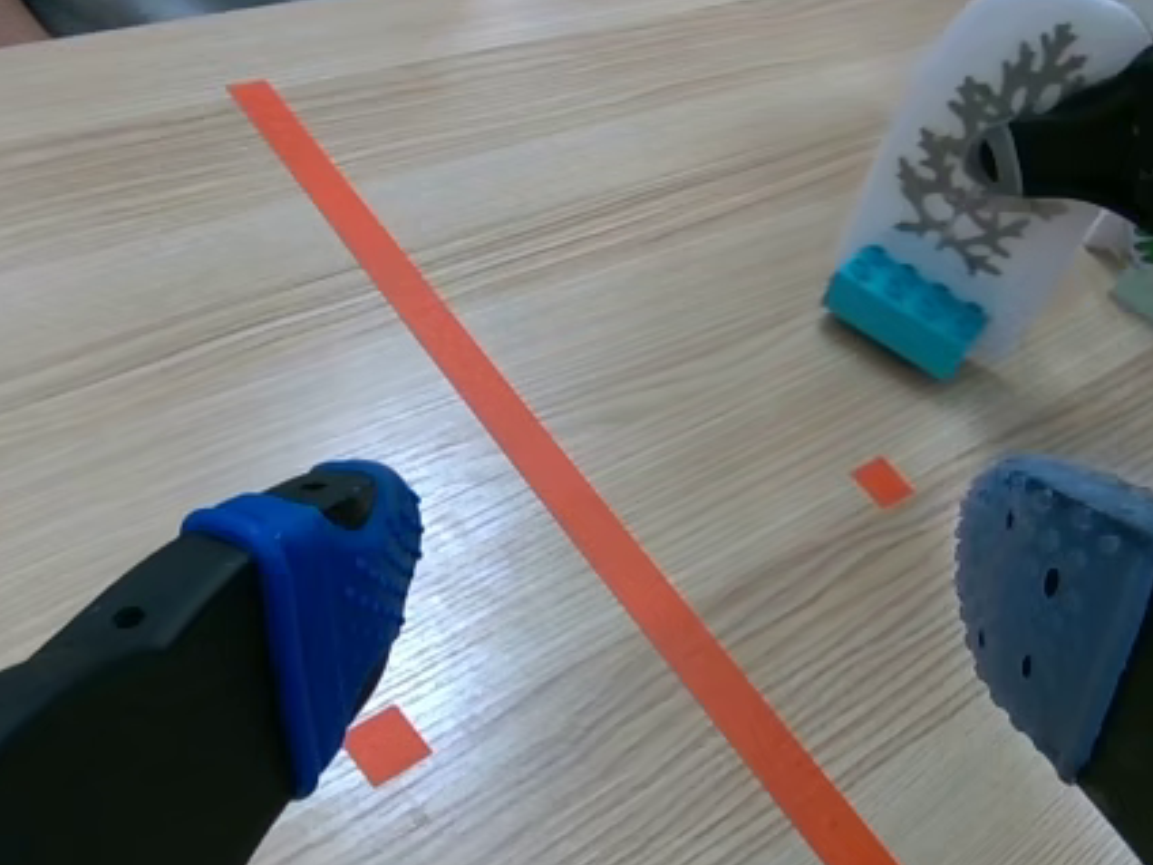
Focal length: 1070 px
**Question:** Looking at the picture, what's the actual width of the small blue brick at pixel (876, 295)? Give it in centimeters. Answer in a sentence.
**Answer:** In reality, the small blue brick at pixel (876, 295) is 3.2 cm wide.

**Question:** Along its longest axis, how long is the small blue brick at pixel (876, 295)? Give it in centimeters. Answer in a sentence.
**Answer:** Measured end to end, the small blue brick at pixel (876, 295) is approximately 6.3 cm.

